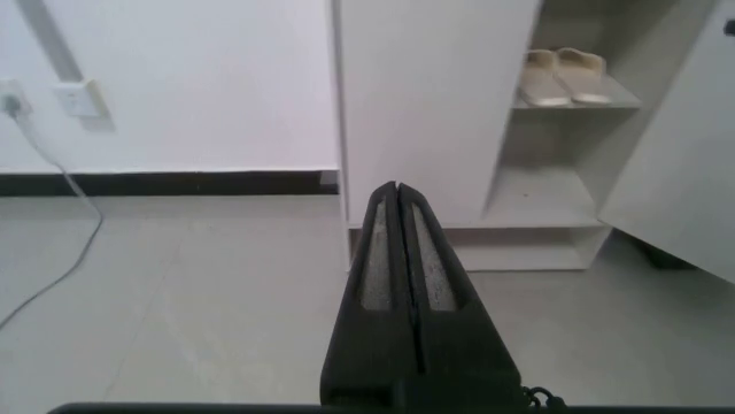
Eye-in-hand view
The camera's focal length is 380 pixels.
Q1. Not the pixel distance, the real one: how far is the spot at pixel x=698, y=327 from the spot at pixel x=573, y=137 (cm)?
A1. 45.6

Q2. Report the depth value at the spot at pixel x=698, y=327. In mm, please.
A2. 738

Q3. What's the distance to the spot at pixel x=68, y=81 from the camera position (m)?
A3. 0.801

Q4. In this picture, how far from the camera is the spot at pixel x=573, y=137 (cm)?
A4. 84.5

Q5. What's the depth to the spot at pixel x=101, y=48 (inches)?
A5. 30.6

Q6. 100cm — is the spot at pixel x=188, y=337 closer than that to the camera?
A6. yes

